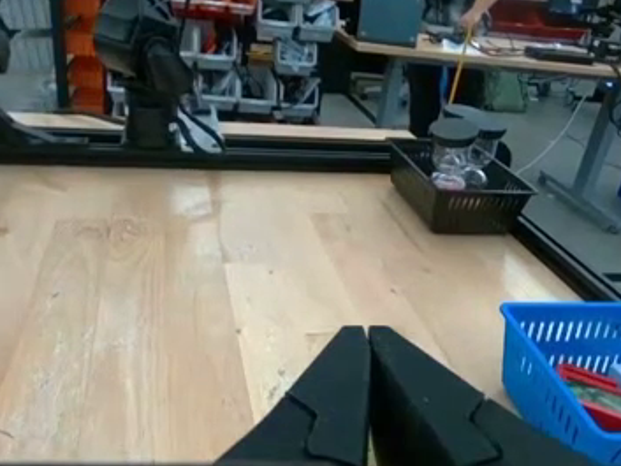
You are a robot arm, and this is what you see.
Could you figure out which of the spot at pixel <451, 60> and the black bin at <460, 199> is farther away?
a) the spot at pixel <451, 60>
b) the black bin at <460, 199>
a) the spot at pixel <451, 60>
Find the distance between the spot at pixel <507, 317> and the camera.
a) 0.35 m
b) 0.61 m
c) 1.86 m
d) 1.06 m
a) 0.35 m
Compared with the spot at pixel <240, 447>, is the spot at pixel <41, 255> closer to the camera?
a) No
b) Yes
a) No
Depth estimate for the spot at pixel <11, 190>, please.
a) 0.55 m
b) 0.11 m
c) 0.32 m
d) 0.18 m
a) 0.55 m
Depth to the spot at pixel <102, 363>, please.
a) 0.35 m
b) 0.19 m
c) 0.11 m
d) 0.63 m
a) 0.35 m
